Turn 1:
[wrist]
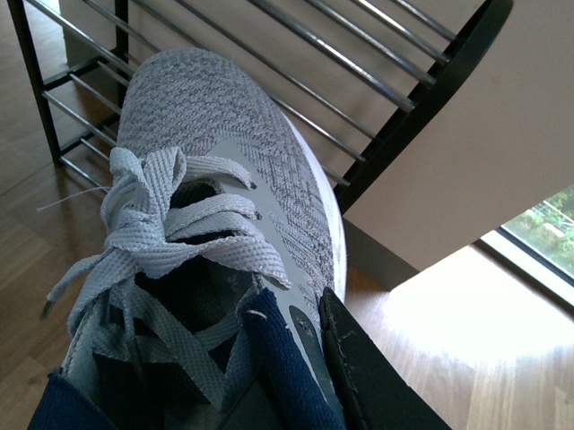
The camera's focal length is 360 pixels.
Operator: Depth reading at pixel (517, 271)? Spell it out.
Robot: One hundred four centimetres
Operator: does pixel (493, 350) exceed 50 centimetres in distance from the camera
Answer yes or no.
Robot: Yes
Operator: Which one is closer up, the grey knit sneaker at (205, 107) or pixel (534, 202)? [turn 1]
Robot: The grey knit sneaker at (205, 107)
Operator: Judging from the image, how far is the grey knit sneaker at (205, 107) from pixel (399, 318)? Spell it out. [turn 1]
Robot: Seventy-eight centimetres
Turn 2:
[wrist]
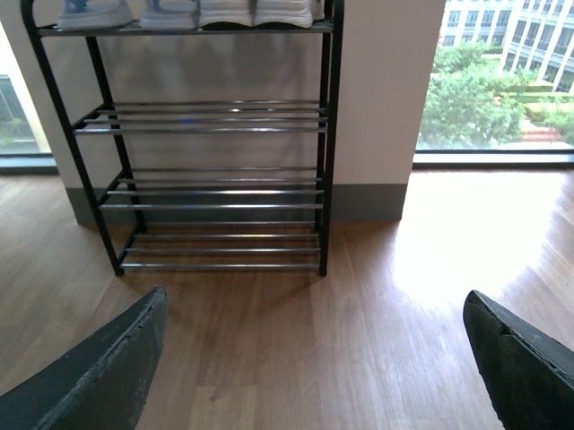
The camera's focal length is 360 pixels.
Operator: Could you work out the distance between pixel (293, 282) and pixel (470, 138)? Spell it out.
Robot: One hundred one centimetres
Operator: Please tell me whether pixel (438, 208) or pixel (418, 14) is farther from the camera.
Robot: Pixel (438, 208)
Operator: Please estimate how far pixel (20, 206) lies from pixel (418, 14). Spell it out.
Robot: One hundred twenty-six centimetres
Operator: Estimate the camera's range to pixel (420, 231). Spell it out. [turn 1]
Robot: Sixty-two centimetres
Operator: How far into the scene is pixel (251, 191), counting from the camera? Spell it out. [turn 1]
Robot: Eleven centimetres
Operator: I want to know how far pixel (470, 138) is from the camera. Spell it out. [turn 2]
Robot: One hundred thirty-eight centimetres
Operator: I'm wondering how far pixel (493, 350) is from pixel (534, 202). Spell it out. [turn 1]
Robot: Fifty-three centimetres
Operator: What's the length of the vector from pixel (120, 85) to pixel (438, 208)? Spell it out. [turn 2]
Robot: Ninety-three centimetres
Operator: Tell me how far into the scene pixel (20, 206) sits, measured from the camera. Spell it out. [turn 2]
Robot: One hundred thirteen centimetres
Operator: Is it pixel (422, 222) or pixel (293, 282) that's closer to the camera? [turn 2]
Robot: Pixel (293, 282)
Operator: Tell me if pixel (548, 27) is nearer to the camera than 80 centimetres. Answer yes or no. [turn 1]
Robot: Yes
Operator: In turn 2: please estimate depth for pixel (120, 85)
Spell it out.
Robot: Eighty-one centimetres
